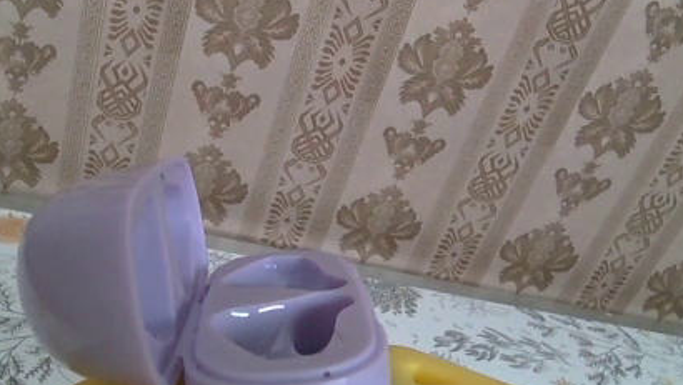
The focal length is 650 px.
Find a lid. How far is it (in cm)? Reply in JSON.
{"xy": [112, 257], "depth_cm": 6.3}
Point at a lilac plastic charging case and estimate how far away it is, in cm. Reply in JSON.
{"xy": [279, 344], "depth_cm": 7.2}
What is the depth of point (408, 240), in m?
0.52
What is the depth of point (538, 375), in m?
0.44
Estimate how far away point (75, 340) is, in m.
0.07
